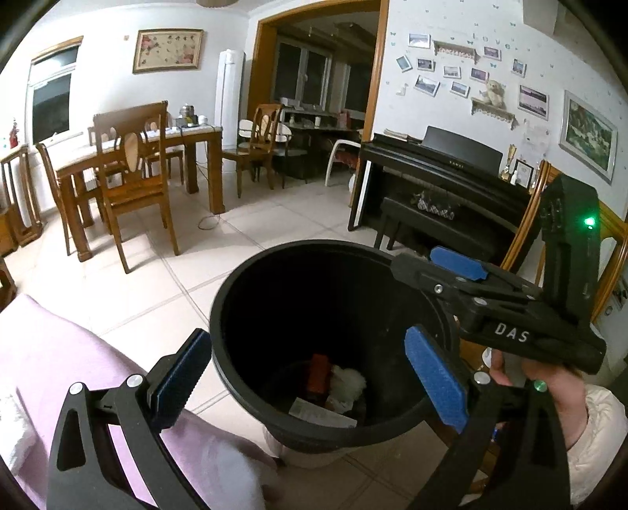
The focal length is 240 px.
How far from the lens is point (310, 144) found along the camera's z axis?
294.7 centimetres

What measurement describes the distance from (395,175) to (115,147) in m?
2.087

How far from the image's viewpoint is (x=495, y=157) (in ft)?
3.807

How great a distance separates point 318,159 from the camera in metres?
3.199

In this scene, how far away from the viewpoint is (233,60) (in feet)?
7.646

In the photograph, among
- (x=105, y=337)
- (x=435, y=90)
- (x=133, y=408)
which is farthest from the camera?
(x=435, y=90)

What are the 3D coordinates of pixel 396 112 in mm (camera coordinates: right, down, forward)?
(798, -1370, 1804)

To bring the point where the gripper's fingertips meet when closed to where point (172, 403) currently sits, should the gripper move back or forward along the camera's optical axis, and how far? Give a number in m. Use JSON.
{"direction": "back", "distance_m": 0.063}

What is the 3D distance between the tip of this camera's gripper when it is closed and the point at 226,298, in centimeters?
15.5

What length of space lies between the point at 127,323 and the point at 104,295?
338 millimetres

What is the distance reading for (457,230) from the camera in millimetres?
1181

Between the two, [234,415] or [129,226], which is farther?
[129,226]

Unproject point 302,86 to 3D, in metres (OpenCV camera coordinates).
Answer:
(-0.117, -3.393, 3.776)

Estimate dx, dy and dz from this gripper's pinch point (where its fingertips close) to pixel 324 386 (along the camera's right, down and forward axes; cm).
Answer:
(3.0, 18.9, 27.1)

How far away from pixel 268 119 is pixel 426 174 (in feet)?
6.321

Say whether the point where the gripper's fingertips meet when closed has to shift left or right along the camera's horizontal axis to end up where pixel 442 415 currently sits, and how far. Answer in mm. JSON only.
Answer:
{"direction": "right", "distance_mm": 49}

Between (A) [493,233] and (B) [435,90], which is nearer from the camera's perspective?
(A) [493,233]

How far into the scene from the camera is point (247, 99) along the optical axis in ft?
9.867

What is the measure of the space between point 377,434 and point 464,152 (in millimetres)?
1778

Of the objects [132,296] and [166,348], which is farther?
[132,296]

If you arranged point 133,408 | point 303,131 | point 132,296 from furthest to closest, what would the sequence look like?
point 303,131
point 132,296
point 133,408

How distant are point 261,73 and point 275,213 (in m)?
2.584

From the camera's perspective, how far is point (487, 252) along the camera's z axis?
107.3 centimetres

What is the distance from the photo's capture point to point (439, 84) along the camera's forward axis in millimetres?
1397

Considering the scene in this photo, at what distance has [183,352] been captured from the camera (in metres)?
0.083

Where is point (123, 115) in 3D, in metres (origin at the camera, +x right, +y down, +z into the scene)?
(-0.935, -0.746, 0.787)

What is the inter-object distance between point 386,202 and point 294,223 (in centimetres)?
90.1
